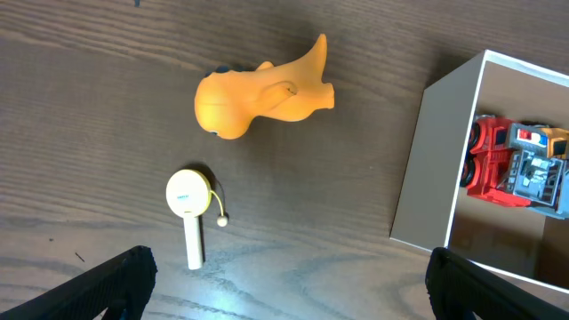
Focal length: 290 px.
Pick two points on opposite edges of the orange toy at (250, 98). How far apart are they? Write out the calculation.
Real span ≈ 13.2 cm
Edge pixels: (197, 118), (322, 73)
Apparent span = √((322 − 197)² + (118 − 73)²) = 133 px
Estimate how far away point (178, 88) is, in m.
0.329
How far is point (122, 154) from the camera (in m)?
0.314
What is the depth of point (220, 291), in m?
0.305
